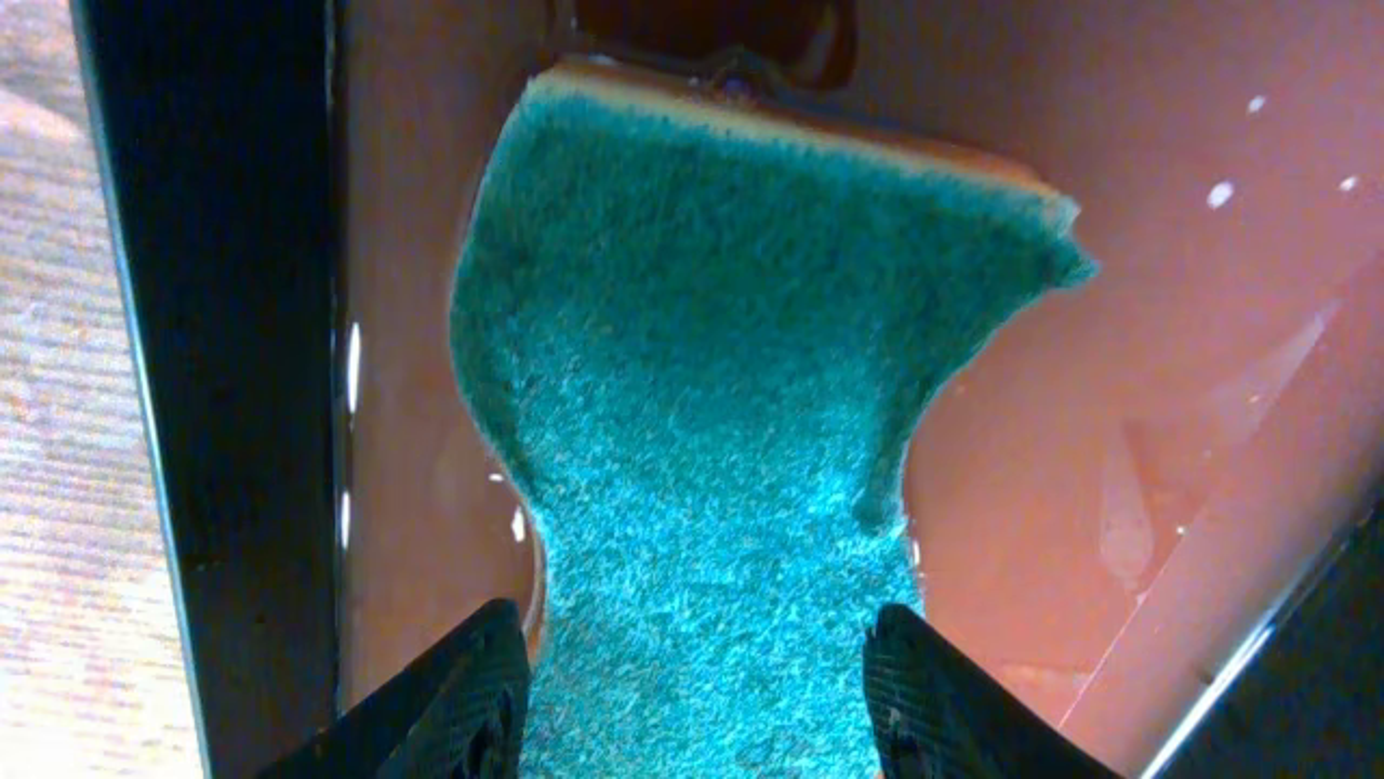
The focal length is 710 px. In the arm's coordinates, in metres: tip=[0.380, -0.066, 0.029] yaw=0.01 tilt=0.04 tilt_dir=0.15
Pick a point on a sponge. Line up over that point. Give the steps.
Sponge: pixel (695, 368)
Spot straight below the gripper: (688, 575)
Offset right in the image ≈ 0.000 m
Offset up in the image ≈ 0.034 m
Image right, in the arm's axes = (cos(yaw), sin(yaw)) = (cos(0.01), sin(0.01)) = (1.000, 0.010)
Image up, in the arm's axes = (-sin(yaw), cos(yaw)) = (-0.010, 1.000)
Move = offset right × image right + offset up × image up = 0.000 × (1.000, 0.010) + 0.034 × (-0.010, 1.000) = (0.000, 0.034) m
New position = tip + move = (0.380, -0.066) + (0.000, 0.034) = (0.380, -0.032) m
Length of the move = √(0.000² + 0.034²) = 0.034 m
Already lined up (within 0.02 m)? 0.034 ≥ 0.02, so no
